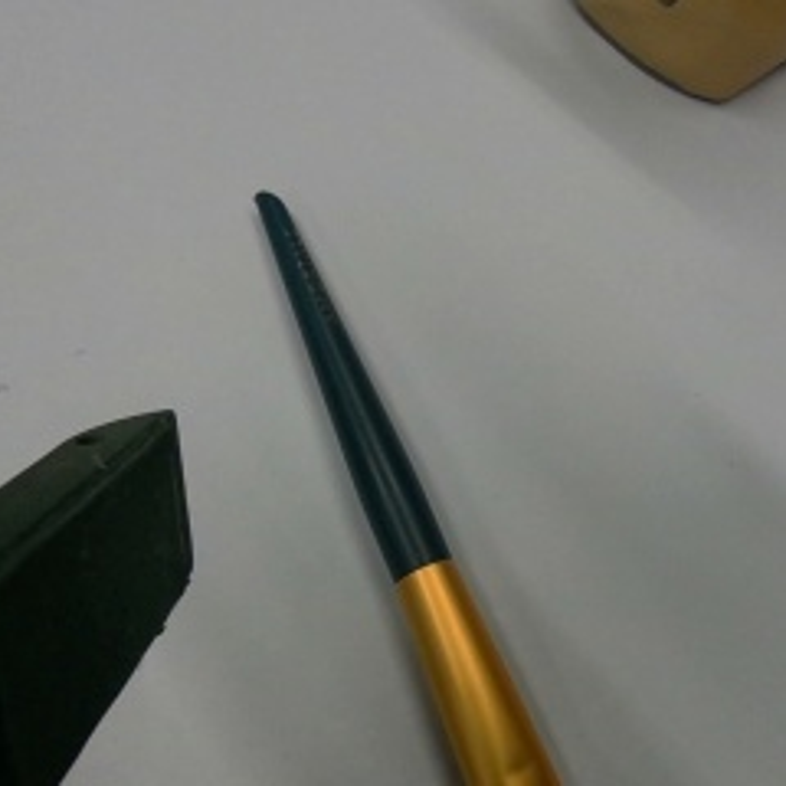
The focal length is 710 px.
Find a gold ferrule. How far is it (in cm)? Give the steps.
Position in the image: (479, 738)
Edge pixels: (435, 699), (504, 667)
Size in the image = √((504 - 435)² + (699 - 667)²) = 76 px
Physical size ≈ 1.4 cm
Depth = focal length · physical size / size in the image = 710 · 1.4 / 76 = 13.1 cm
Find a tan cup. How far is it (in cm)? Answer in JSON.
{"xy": [709, 44], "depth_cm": 19.8}
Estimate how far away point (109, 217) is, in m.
0.18
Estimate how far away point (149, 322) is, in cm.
16.7
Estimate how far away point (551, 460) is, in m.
0.16
